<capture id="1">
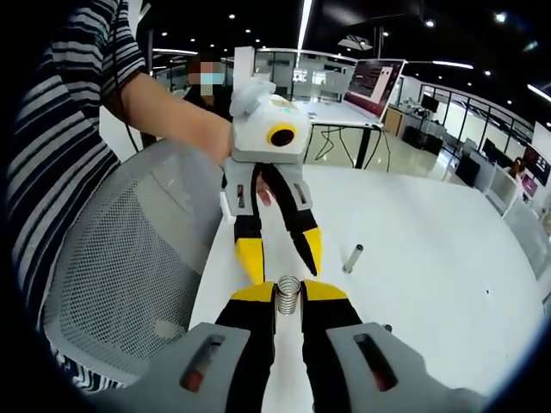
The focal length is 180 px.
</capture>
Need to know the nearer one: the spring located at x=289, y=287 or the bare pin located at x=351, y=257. The spring.
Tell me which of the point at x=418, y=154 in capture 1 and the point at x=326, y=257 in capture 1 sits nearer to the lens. The point at x=326, y=257 in capture 1.
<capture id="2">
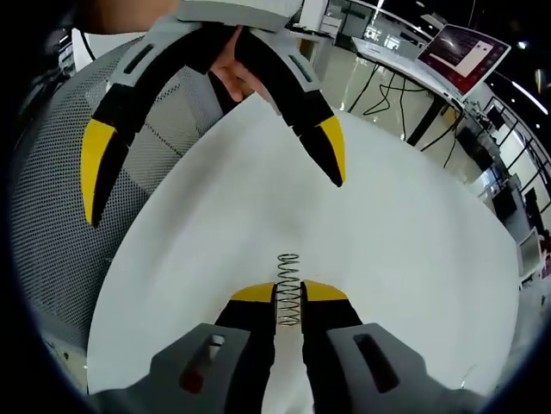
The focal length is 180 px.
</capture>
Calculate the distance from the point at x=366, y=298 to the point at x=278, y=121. 26.7 cm.
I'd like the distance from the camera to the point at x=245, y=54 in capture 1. 395.8 cm.
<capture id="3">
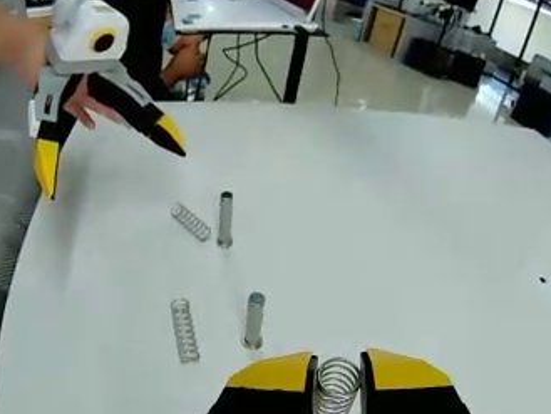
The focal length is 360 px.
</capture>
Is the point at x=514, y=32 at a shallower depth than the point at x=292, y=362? No.
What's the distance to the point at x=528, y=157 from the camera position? 69.3 cm.
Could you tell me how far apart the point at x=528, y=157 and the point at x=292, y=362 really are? 85.9 cm.
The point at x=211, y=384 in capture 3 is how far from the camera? 23.1 cm.
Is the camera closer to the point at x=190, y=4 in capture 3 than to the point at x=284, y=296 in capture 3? No.
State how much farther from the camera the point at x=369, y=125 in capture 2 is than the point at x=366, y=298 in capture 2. 16.2 cm.
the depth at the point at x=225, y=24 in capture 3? 55.5 cm.
